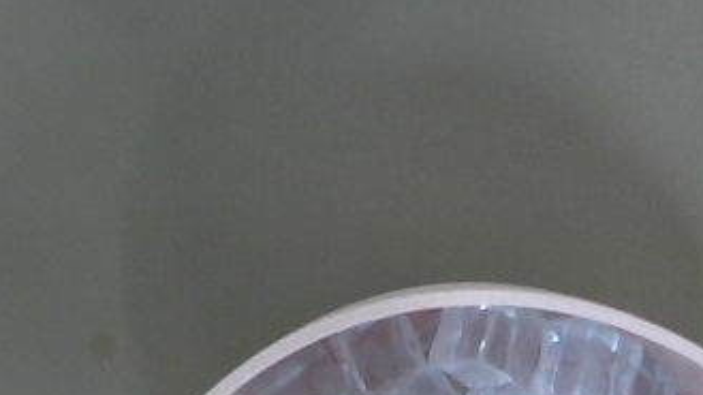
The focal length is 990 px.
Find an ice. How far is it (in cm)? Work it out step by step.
Location: (488, 346)
Edge pixels: (432, 348), (539, 348)
Apparent size = 539 - 432 = 107 px
Real size ≈ 3.0 cm
Distance = focal length * real size / apparent size = 990 * 3.0 / 107 = 27.8 cm
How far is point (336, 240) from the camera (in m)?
0.338
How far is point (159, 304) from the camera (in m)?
0.342
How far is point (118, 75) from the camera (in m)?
0.340
